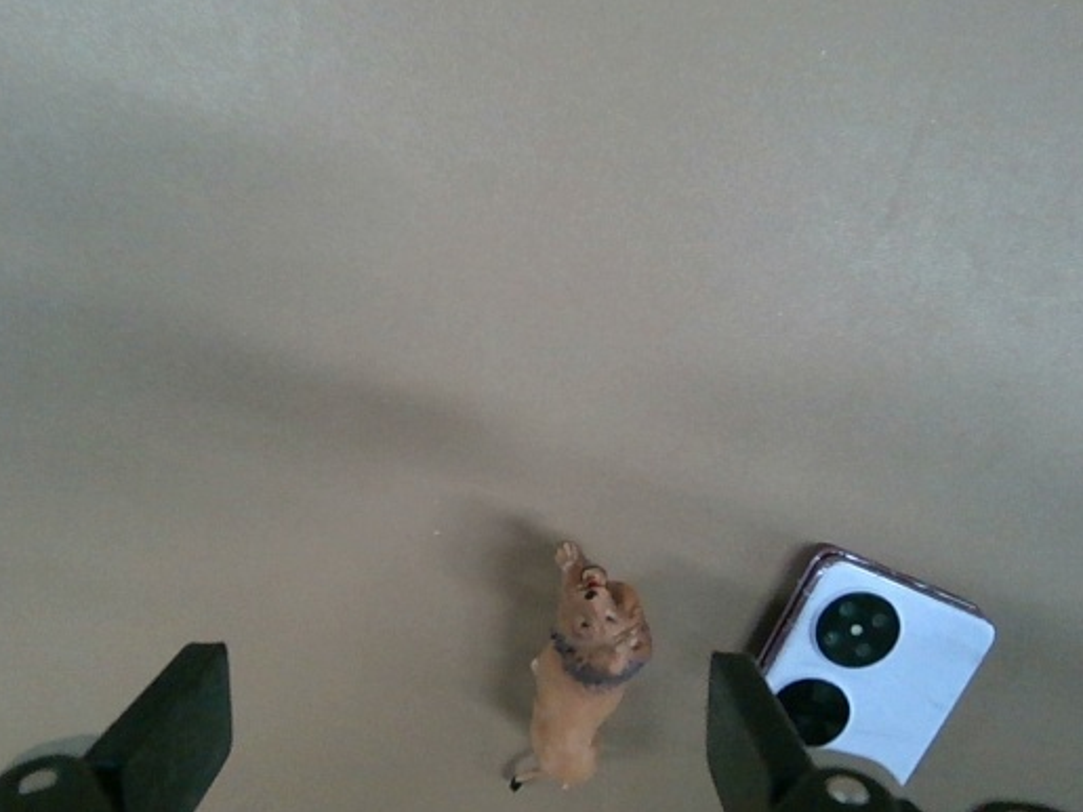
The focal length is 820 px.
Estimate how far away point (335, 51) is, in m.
0.28
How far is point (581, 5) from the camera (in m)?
0.28
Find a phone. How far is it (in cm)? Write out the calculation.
Pixel: (873, 655)
Edges: (780, 616), (953, 708)
Size in the image = √((953 - 780)² + (708 - 616)²) = 196 px
True size ≈ 7.7 cm
Depth = focal length · true size / size in the image = 820 · 7.7 / 196 = 32.2 cm
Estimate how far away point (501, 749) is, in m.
0.34
